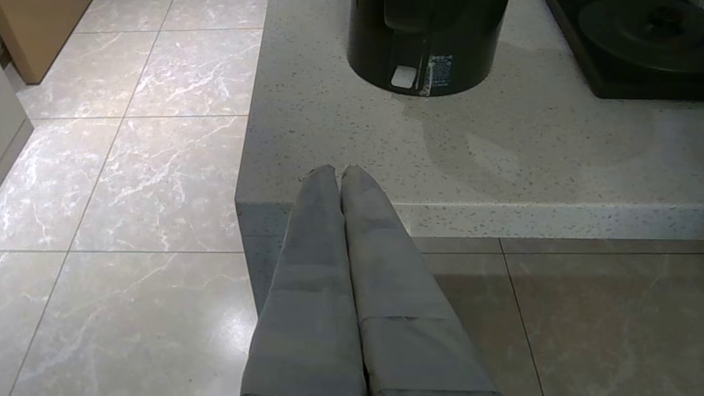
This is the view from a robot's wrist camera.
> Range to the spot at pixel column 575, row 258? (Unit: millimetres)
It's 1444 mm away.
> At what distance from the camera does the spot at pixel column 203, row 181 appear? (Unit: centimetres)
159.7 cm, roughly.
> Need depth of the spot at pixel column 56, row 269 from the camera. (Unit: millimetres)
Roughly 1323 mm.
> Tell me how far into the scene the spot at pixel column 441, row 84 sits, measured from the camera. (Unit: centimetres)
Maybe 45.8 cm.
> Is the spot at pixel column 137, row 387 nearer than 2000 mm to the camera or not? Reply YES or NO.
YES.
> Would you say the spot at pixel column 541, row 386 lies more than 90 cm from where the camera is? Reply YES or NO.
YES.
